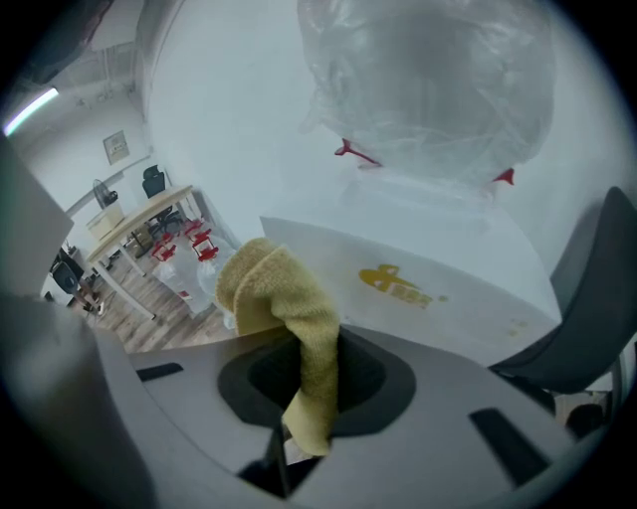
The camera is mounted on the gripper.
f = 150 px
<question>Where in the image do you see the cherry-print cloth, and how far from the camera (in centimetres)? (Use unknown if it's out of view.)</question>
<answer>unknown</answer>
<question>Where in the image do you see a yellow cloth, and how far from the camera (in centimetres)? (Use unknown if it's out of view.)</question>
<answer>(283, 297), 8 cm</answer>
